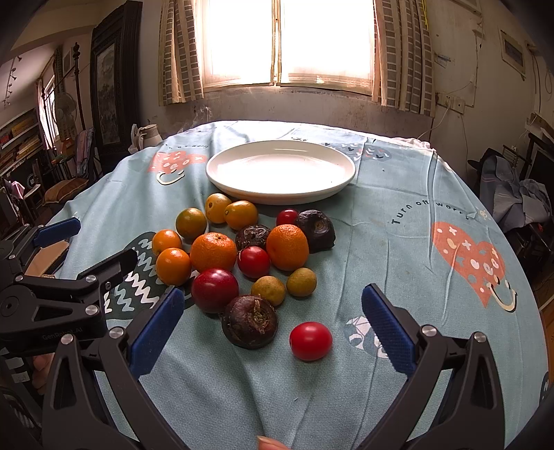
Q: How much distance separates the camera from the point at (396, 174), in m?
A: 0.357 m
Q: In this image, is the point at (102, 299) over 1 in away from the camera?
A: Yes
